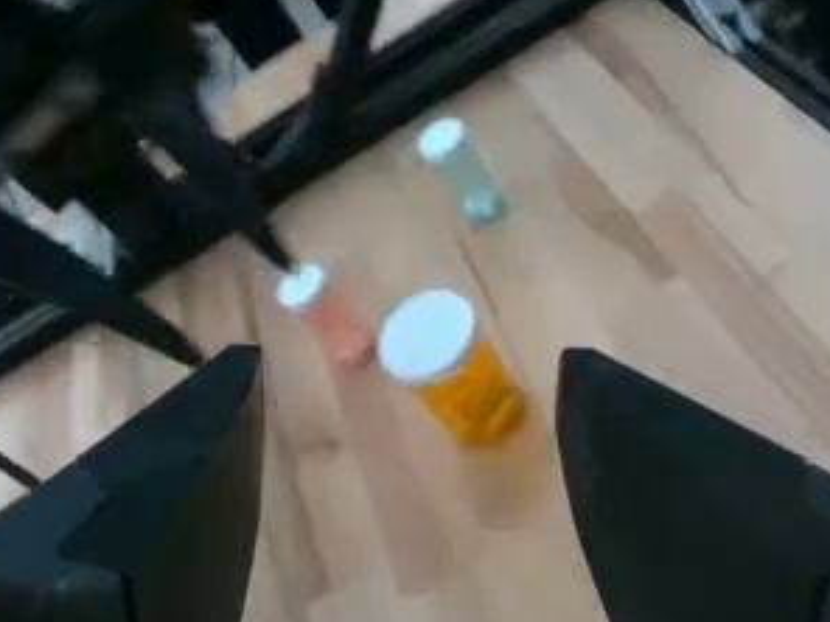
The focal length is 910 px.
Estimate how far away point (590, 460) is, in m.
0.094
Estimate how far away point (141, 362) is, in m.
0.576
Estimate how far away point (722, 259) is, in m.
0.412
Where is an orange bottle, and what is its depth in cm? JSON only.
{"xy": [438, 357], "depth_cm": 37.3}
